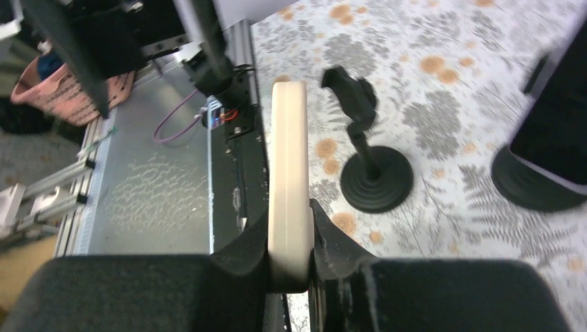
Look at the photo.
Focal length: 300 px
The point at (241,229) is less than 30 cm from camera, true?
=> no
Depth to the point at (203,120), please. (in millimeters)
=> 708 mm
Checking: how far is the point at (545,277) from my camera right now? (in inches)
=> 13.4 in
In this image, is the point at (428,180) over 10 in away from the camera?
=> yes
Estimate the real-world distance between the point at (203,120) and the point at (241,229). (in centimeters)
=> 31.0 cm
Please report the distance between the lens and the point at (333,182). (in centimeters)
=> 50.0 cm
